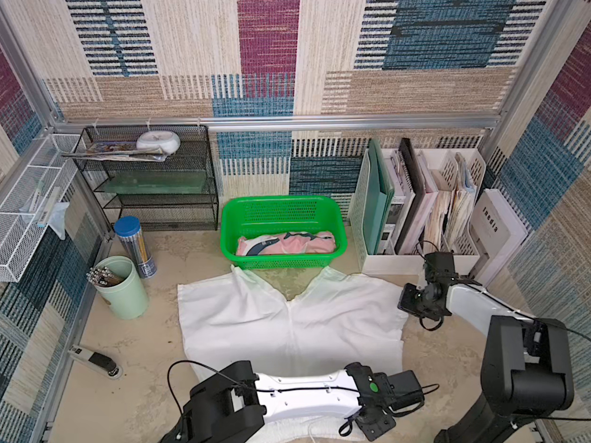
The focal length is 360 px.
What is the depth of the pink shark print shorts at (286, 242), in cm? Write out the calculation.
Edge pixels: (237, 245), (335, 240)
True size ≈ 29.5 cm
Size in the image = sqrt((335 - 237)^2 + (245 - 240)^2) = 98 px
Distance = focal length * true size / size in the image = 360 * 29.5 / 98 = 108.4 cm
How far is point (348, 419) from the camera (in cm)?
55.7
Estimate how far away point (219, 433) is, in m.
0.478
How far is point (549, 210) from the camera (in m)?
0.826
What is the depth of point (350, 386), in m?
0.566
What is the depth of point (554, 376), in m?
0.489
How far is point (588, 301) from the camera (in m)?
0.733
